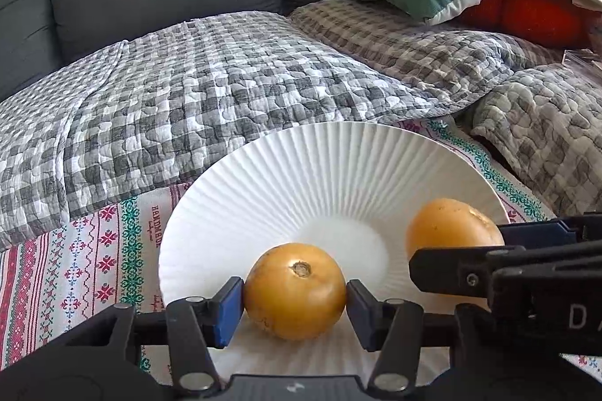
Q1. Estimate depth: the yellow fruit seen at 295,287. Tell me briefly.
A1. About 14.0 cm.

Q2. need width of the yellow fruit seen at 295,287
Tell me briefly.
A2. 4.6 cm

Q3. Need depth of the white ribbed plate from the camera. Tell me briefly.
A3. 24.3 cm from the camera.

